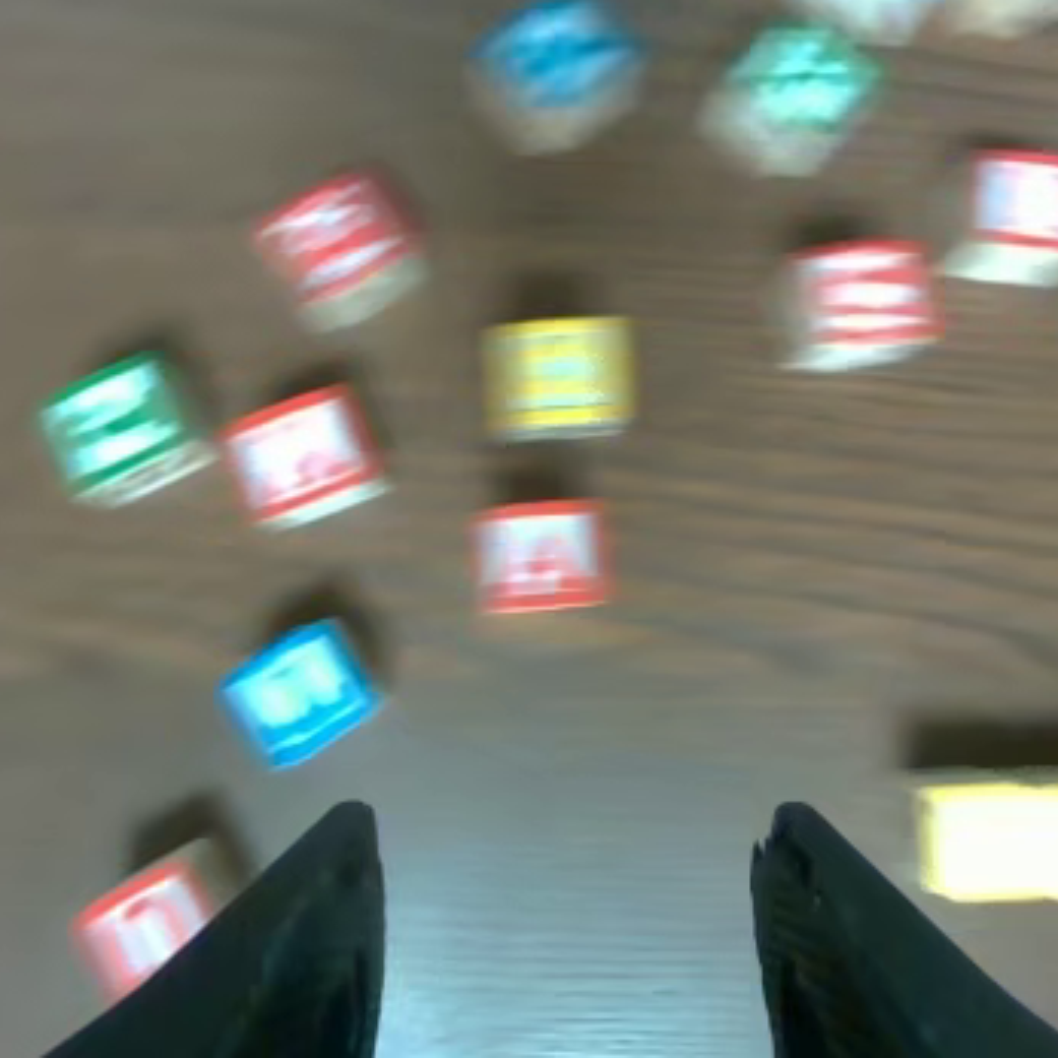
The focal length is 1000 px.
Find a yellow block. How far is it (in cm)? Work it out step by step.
Pixel: (1025, 843)
Opposite edges: (1036, 788), (1036, 897)
Span in pixels = 897 - 788 = 109 px
Actual span ~ 3.1 cm
Depth = focal length * actual span / span in pixels = 1000 * 3.1 / 109 = 28.4 cm
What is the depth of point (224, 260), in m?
0.318
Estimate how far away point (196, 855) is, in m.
0.284
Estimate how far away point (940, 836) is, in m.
0.280
